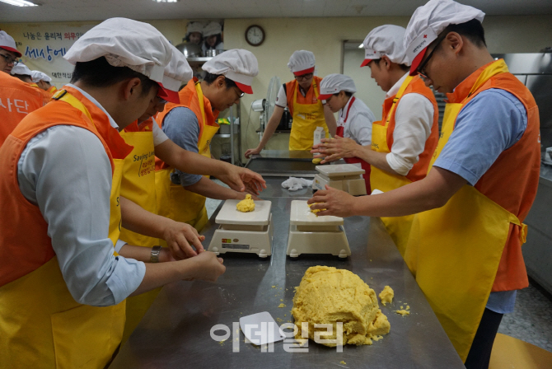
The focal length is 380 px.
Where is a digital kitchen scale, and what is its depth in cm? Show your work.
Location: (244, 230)
Opposite edges: (212, 235), (272, 224)
Span in pixels = √((272 - 212)² + (235 - 224)²) = 61 px
True span ≈ 22.0 cm
Depth = focal length × true span / span in pixels = 380 × 22.0 / 61 = 137.0 cm
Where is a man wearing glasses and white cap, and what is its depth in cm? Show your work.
Location: (395, 125)
Opposite edges: (393, 25), (401, 254)
Span in pixels = √((401 - 393)² + (254 - 25)²) = 229 px
True span ≈ 108.3 cm
Depth = focal length × true span / span in pixels = 380 × 108.3 / 229 = 179.7 cm
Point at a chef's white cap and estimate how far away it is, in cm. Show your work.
Location: (124, 47)
Opposite edges: (76, 41), (171, 53)
Span in pixels = √((171 - 76)² + (53 - 41)²) = 96 px
True span ≈ 24.4 cm
Depth = focal length × true span / span in pixels = 380 × 24.4 / 96 = 96.6 cm
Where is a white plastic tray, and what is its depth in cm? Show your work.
Location: (244, 217)
Opposite edges: (217, 215), (269, 212)
Span in pixels = √((269 - 217)² + (215 - 212)²) = 52 px
True span ≈ 19.6 cm
Depth = focal length × true span / span in pixels = 380 × 19.6 / 52 = 143.2 cm
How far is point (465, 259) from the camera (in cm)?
123.2
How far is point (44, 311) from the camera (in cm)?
94.3
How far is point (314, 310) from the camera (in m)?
1.050
